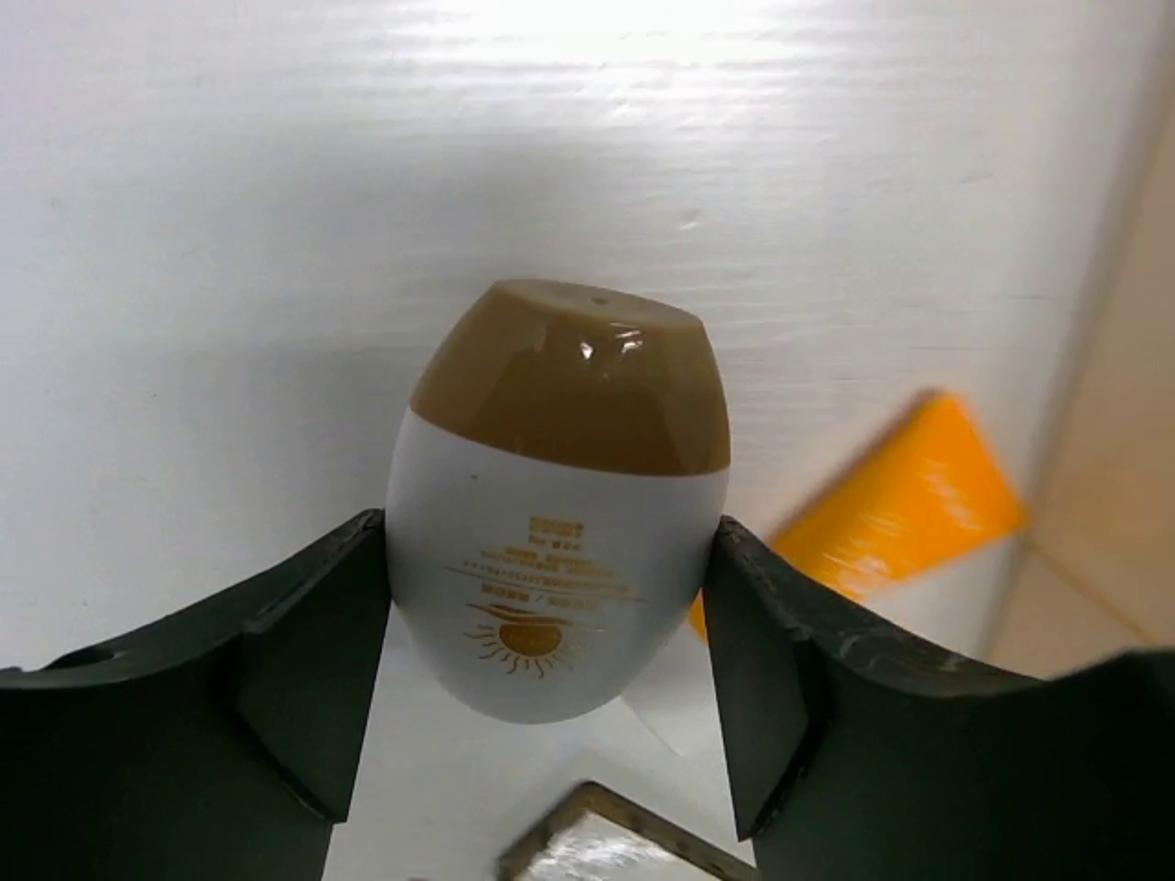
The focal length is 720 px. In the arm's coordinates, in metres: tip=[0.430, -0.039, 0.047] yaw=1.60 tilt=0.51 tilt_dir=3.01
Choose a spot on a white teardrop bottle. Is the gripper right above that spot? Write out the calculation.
White teardrop bottle: pixel (549, 533)
Where the gripper would land: (547, 528)
Error right in the picture: about -0.002 m
Error up in the picture: about 0.016 m
Picture right, in the arm's axes = (cos(yaw), sin(yaw)) = (cos(1.60), sin(1.60)) = (-0.029, 1.000)
Picture up, in the arm's axes = (-sin(yaw), cos(yaw)) = (-1.000, -0.029)
Move = error right * picture right + error up * picture up = -0.002 * (-0.029, 1.000) + 0.016 * (-1.000, -0.029) = (-0.016, -0.002) m
Target = tip + move = (0.430, -0.039) + (-0.016, -0.002) = (0.414, -0.041) m
Distance to move = sqrt((-0.016)^2 + (-0.002)^2) = 0.016 m
Lined up (within 0.02 m)? 0.016 < 0.02, so yes
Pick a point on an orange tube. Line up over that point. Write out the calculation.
Orange tube: pixel (907, 507)
Where the gripper would land: (547, 528)
Error right in the picture: about 0.090 m
Error up in the picture: about -0.009 m (measured in the arm's xy plane; from this camera angle, the point appears above the landing spot)
Picture right, in the arm's axes = (cos(yaw), sin(yaw)) = (cos(1.60), sin(1.60)) = (-0.029, 1.000)
Picture up, in the arm's axes = (-sin(yaw), cos(yaw)) = (-1.000, -0.029)
Move = error right * picture right + error up * picture up = 0.090 * (-0.029, 1.000) + (-0.009) * (-1.000, -0.029) = (0.006, 0.090) m
Target = tip + move = (0.430, -0.039) + (0.006, 0.090) = (0.436, 0.051) m
Distance to move = sqrt(0.006^2 + 0.090^2) = 0.090 m
Lined up before the move (within 0.02 m)? 0.090 >= 0.02, so no
